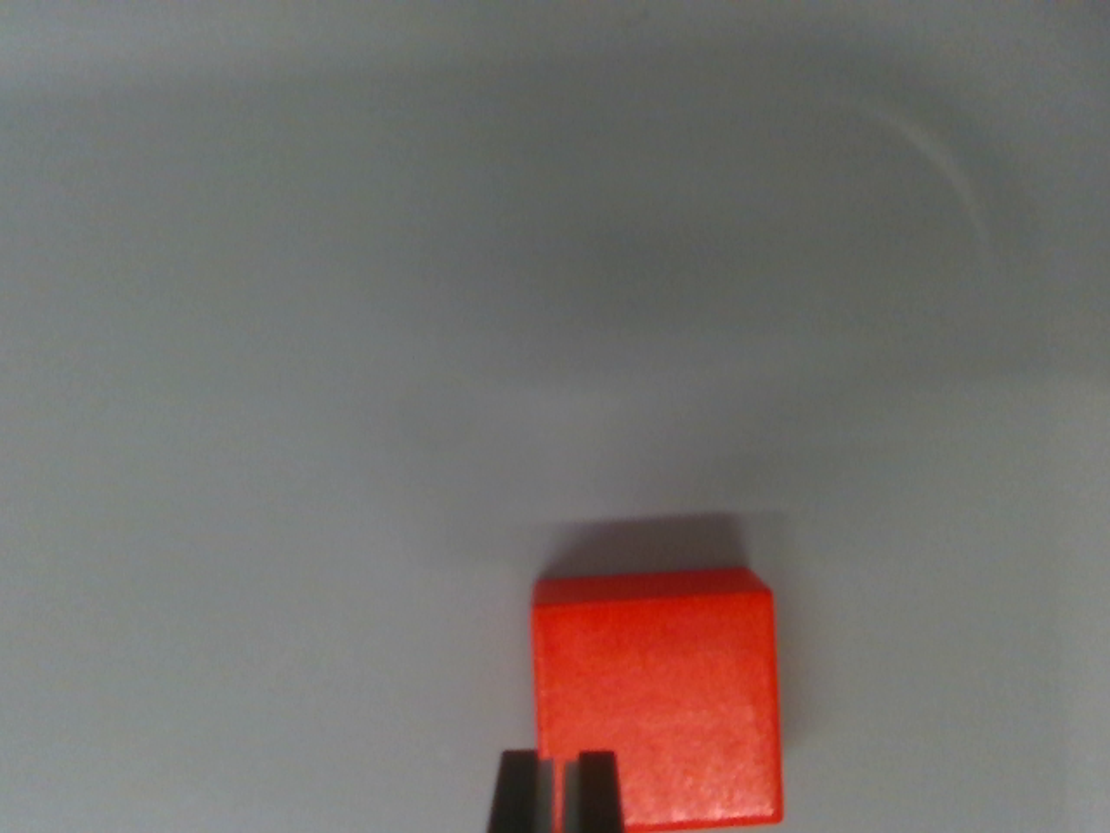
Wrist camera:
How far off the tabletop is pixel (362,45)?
0.0 cm
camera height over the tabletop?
21.4 cm
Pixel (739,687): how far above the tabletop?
2.0 cm
